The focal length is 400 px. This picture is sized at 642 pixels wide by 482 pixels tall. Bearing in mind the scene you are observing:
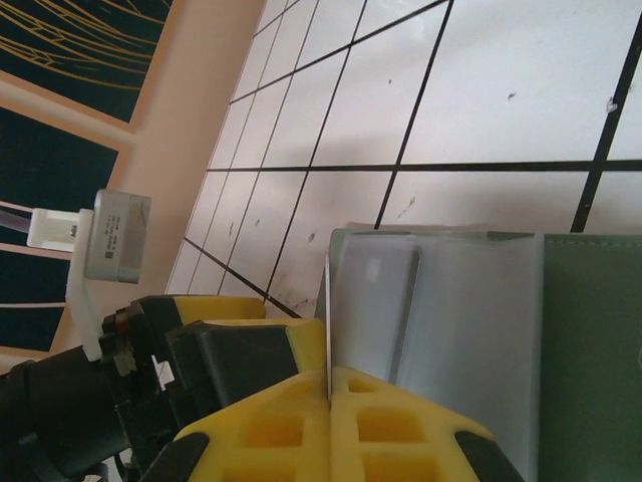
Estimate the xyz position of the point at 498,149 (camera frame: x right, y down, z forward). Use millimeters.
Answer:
(73, -39, 162)

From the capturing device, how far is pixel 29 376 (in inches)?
7.08

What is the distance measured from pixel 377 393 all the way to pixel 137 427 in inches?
5.02

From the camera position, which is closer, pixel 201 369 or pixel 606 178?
pixel 606 178

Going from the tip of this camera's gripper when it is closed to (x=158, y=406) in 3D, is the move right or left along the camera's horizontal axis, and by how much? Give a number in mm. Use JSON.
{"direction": "left", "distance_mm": 69}

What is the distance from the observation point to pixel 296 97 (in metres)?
0.36

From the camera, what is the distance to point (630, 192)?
118 millimetres

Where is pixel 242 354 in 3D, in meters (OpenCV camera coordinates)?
(-0.031, 0.044, 0.159)

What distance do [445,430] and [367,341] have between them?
116 mm

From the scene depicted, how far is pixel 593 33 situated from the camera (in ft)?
0.47

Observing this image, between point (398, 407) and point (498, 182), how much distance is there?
0.384 ft

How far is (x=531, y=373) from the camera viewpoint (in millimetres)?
118

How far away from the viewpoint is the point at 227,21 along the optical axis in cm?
60.2

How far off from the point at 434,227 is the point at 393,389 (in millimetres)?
113

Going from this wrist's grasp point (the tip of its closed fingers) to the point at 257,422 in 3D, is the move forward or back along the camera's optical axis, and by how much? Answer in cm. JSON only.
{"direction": "back", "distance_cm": 2.3}

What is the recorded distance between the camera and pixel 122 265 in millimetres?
180

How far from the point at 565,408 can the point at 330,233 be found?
15.9cm

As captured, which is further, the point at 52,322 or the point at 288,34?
the point at 52,322

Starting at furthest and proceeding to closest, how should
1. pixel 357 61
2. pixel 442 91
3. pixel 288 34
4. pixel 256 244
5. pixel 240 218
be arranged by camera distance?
pixel 288 34, pixel 240 218, pixel 256 244, pixel 357 61, pixel 442 91

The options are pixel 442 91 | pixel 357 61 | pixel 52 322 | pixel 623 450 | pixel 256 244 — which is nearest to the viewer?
pixel 623 450

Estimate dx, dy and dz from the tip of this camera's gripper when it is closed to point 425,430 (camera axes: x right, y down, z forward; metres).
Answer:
(0.015, -0.004, -0.029)

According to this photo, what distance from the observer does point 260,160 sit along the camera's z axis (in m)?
0.39

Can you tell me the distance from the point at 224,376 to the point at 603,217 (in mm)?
143

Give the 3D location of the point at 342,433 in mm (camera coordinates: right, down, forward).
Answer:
(4, 30, 63)

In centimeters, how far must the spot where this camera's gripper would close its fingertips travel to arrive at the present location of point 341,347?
9.8

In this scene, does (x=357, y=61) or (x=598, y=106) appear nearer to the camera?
(x=598, y=106)

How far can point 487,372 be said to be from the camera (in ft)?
0.42
